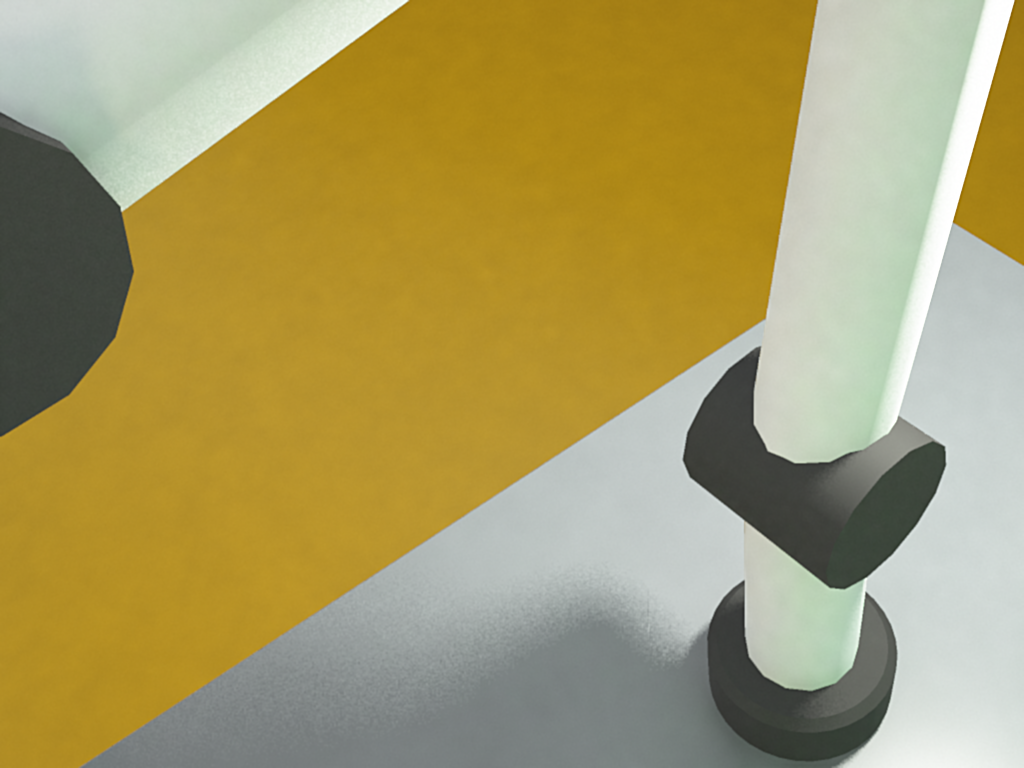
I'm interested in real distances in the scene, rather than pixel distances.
Q: The spot at pixel <620, 589> to the spot at pixel <811, 726>, how far? Roughly is fine. Reply in plain English.
A: It comes to 12 cm.
Q: Is the spot at pixel <108, 173> in excess of 10 cm from the lens?
A: Yep
Q: I need the actual distance from the spot at pixel <611, 392> to the spot at pixel <805, 46>, not the on-screen one. Roughly is fine. Reply in plain English.
A: They're about 85 cm apart.
Q: which of the spot at pixel <620, 589> and the spot at pixel <811, 726> does the camera see from farther away
Reply in plain English.
A: The spot at pixel <620, 589> is further away.
Q: Is the spot at pixel <270, 193> in front of the spot at pixel <611, 392>, as seen from the camera?
A: Nope
Q: Give me the depth of the spot at pixel <714, 189>. Roughly is fine. Reply in plain English.
A: Depth: 191 cm.
Q: The spot at pixel <805, 46> — depth? Roughly is fine. Reply in plain English.
A: It's roughly 213 cm from the lens.
